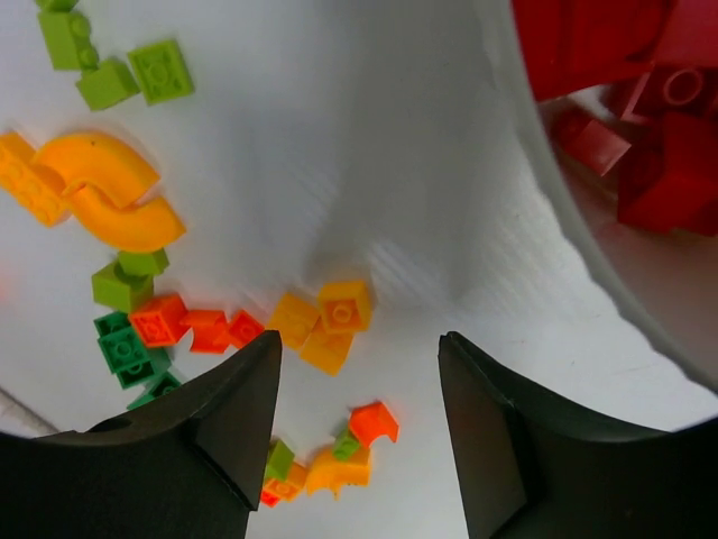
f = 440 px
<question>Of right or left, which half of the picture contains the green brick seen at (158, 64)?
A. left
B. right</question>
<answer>A</answer>
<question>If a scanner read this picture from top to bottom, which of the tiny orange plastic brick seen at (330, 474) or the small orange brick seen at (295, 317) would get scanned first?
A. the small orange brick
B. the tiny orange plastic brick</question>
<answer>A</answer>
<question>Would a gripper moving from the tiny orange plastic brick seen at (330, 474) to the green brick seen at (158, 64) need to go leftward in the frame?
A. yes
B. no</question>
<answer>A</answer>
